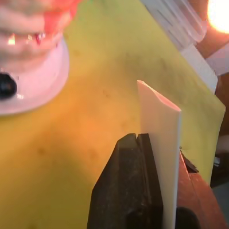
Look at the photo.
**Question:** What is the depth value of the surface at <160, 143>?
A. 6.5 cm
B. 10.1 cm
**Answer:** A.

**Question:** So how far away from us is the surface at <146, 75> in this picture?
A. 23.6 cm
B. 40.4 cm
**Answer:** A.

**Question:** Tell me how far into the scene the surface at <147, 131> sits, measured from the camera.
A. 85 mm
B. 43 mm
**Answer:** A.

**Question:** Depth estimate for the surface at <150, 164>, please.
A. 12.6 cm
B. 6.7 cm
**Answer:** B.

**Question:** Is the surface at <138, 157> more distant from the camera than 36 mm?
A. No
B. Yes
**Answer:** B.

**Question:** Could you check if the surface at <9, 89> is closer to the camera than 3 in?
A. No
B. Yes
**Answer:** A.

